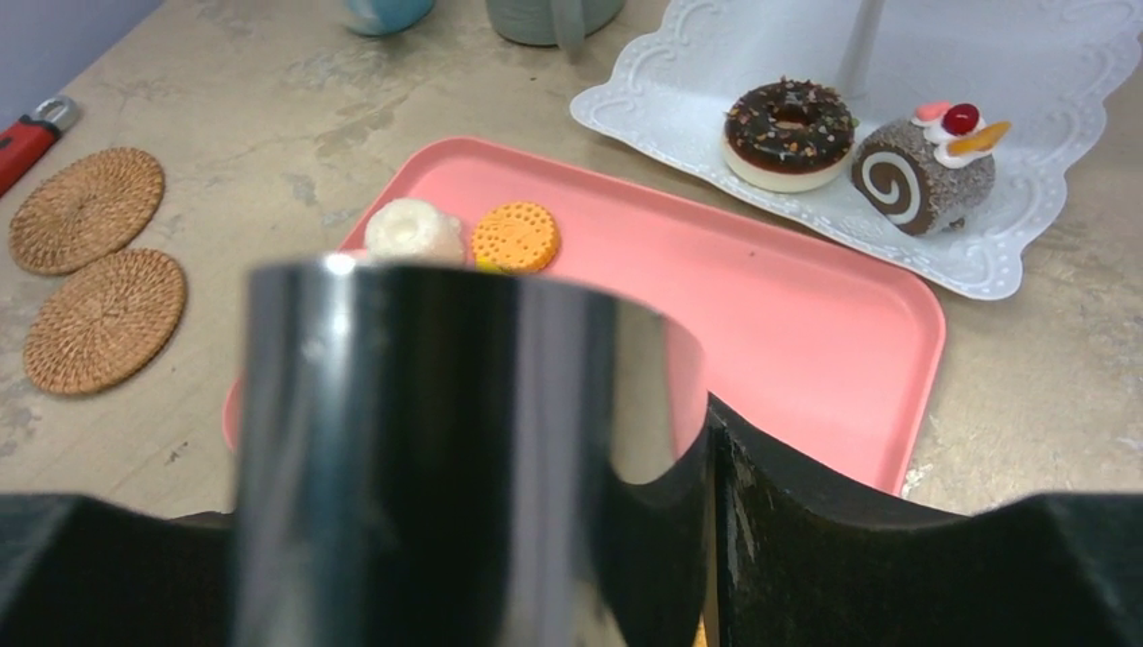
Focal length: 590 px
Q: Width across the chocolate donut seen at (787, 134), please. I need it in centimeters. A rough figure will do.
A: 6 cm, roughly.
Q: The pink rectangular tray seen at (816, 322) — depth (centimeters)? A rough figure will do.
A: About 28 cm from the camera.
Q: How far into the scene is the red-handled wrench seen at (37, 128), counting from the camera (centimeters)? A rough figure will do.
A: About 43 cm.
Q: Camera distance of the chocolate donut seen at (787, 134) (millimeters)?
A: Somewhere near 291 mm.
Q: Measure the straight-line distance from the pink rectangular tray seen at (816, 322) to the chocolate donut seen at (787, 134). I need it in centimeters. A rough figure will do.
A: About 10 cm apart.
